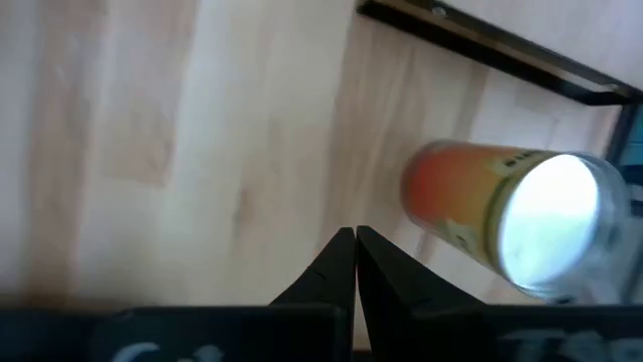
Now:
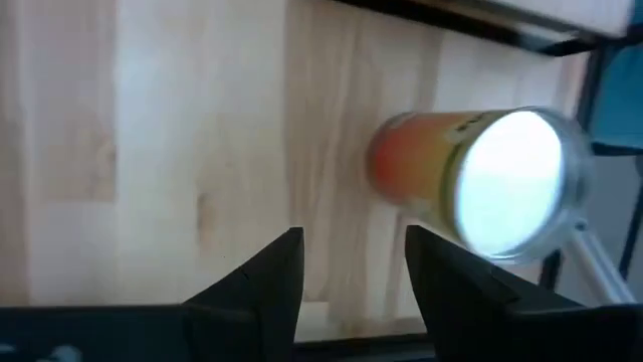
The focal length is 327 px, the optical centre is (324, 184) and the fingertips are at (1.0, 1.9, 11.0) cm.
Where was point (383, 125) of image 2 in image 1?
[422, 148]
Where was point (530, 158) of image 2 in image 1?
[569, 199]
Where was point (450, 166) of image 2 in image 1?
[497, 198]
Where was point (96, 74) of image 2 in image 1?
[169, 71]
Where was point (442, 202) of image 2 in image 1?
[485, 232]
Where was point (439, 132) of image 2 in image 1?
[486, 163]
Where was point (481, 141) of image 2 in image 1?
[528, 177]
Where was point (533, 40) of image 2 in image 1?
[572, 88]
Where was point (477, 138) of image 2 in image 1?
[526, 174]
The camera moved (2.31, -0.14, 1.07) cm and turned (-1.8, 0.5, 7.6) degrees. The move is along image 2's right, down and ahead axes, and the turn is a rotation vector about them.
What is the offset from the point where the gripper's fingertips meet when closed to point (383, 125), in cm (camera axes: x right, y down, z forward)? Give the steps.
Same point in image 1: (422, 148)
Lens distortion: small
With the camera's turn undone = (422, 148) rotated by (1.8, -0.5, -7.6) degrees = (413, 125)
Parallax in x = 413 - 383 = 30 px
Pixels from centre = 413 - 324 = 89 px
Depth = (focal length * move right - pixels from centre * move ahead) / parallax = (327 * 2.31 - 89 * 1.07) / 30 = (755.37 - 95.23) / 30 = 660.14 / 30 = 22.0 cm
Right of the camera = (x - centre x) * depth / focal length = (383 - 324) * 22.0 / 327 = 4.0 cm
Down from the camera = (y - centre y) * depth / focal length = (125 - 184) * 22.0 / 327 = -4.0 cm
From the fingertips = (right, down, depth) - fingertips = (4.0, -4.0, 22.0) - (1.0, 1.9, 11.0) = (3.0, -5.9, 11.0) cm
Between the fingers? no
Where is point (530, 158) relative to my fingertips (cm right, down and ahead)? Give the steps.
Same point in image 1: (569, 199)
Lens distortion: small
With the camera's turn undone = (569, 199) rotated by (1.8, -0.5, -7.6) degrees = (564, 157)
Parallax in x = 564 - 530 = 34 px
Pixels from centre = 564 - 324 = 240 px
Depth = (focal length * move right - pixels from centre * move ahead) / parallax = (327 * 2.31 - 240 * 1.07) / 34 = (755.37 - 256.8) / 34 = 498.57 / 34 = 14.7 cm
Right of the camera = (x - centre x) * depth / focal length = (530 - 324) * 14.7 / 327 = 9.3 cm
Down from the camera = (y - centre y) * depth / focal length = (158 - 184) * 14.7 / 327 = -1.2 cm
From the fingertips = (right, down, depth) - fingertips = (9.3, -1.2, 14.7) - (1.0, 1.9, 11.0) = (8.3, -3.1, 3.7) cm
Between the fingers? no
